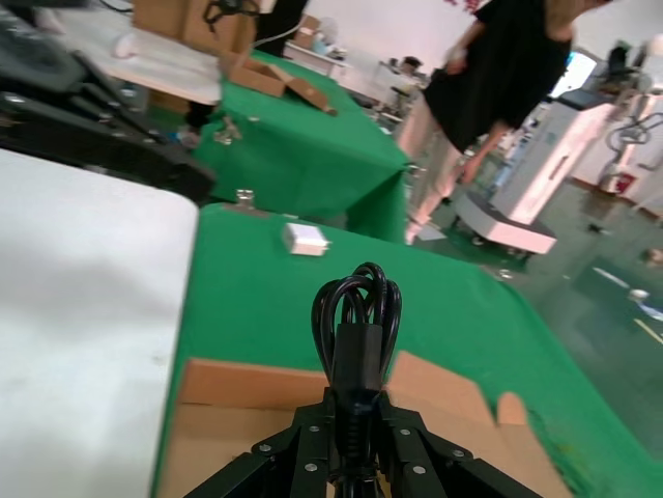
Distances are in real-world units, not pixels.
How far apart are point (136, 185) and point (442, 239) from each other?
2.607m

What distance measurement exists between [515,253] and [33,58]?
11.092 feet

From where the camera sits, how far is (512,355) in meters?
0.594

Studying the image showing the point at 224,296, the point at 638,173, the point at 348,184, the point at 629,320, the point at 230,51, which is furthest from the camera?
the point at 638,173

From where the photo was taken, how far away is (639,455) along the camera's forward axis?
1.662 ft

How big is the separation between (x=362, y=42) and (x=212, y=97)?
4540mm

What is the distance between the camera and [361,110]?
1677 millimetres

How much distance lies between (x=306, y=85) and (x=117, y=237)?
41.35 inches

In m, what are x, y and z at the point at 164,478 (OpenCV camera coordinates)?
(-0.120, 0.161, 0.285)

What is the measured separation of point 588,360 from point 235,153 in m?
2.341

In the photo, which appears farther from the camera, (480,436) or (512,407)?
(512,407)

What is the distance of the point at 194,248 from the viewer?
0.521m

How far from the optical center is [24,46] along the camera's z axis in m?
0.211

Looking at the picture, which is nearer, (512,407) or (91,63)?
(91,63)

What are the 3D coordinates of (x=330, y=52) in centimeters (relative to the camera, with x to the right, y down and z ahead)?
(-2.8, -206.4, 418.7)

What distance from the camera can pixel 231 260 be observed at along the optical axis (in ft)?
1.731

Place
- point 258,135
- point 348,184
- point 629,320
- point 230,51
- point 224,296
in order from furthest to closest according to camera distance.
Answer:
1. point 629,320
2. point 230,51
3. point 348,184
4. point 258,135
5. point 224,296

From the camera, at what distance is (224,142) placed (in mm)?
1040

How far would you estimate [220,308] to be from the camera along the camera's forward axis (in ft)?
1.472

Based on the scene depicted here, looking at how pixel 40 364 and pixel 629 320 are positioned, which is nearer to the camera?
pixel 40 364

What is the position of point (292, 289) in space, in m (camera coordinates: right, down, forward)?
(-0.053, 0.050, 0.528)

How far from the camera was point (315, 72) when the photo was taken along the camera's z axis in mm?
2005

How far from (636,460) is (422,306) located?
321 mm
